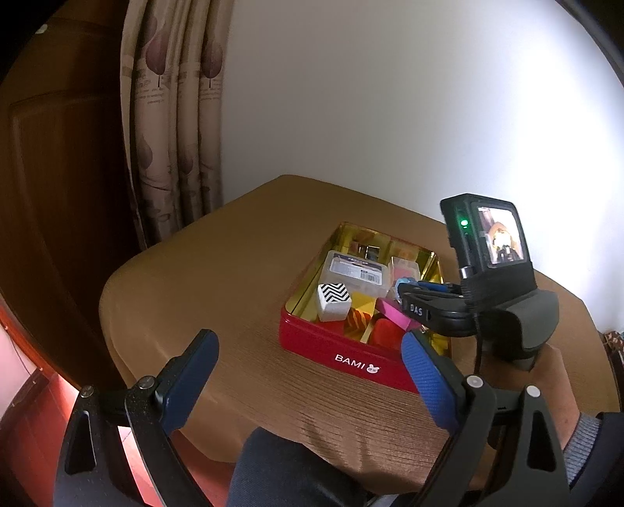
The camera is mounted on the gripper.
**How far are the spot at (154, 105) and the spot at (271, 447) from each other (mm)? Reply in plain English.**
Around 737 millimeters, point to point.

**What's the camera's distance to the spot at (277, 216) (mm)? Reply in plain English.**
488 millimeters from the camera.

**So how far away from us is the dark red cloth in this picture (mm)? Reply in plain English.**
I don't see a dark red cloth.

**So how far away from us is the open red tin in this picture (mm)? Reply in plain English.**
Somewhere near 224 millimeters.

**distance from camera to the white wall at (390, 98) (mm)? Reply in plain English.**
506 millimeters, roughly.

